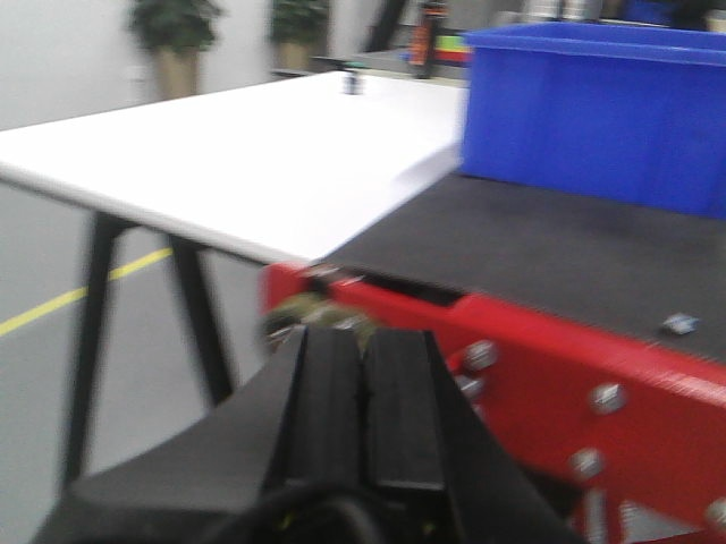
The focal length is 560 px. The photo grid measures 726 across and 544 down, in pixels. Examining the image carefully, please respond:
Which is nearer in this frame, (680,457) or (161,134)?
(680,457)

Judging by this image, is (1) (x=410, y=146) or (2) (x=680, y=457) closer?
(2) (x=680, y=457)

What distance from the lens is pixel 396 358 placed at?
11.0 centimetres

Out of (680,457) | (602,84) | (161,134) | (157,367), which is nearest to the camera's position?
(680,457)

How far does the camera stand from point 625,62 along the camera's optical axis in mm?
592

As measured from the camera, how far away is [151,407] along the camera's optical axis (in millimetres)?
1495

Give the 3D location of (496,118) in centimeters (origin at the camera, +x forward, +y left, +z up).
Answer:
(68.2, -17.3, 15.4)

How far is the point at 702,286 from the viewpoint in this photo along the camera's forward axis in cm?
47.6

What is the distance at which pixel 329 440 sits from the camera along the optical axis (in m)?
0.091

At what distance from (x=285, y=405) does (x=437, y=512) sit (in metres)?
0.029

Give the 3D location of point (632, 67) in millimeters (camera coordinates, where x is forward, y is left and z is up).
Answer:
(591, -291, 186)

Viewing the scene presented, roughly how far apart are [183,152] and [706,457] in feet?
2.360

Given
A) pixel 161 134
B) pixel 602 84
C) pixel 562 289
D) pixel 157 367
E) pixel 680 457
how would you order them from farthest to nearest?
1. pixel 157 367
2. pixel 161 134
3. pixel 602 84
4. pixel 562 289
5. pixel 680 457

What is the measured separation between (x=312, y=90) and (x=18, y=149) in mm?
639

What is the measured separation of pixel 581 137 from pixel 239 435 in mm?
646

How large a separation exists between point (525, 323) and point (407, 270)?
11.6cm

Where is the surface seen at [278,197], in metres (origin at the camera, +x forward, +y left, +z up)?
(0.692, 0.092, 0.060)

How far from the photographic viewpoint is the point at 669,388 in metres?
0.345

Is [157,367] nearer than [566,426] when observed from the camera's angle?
No

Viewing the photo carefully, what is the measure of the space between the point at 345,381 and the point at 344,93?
1.186 m

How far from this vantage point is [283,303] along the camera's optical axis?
0.447m

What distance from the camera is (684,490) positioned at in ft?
1.162

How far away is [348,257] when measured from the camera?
0.509 meters
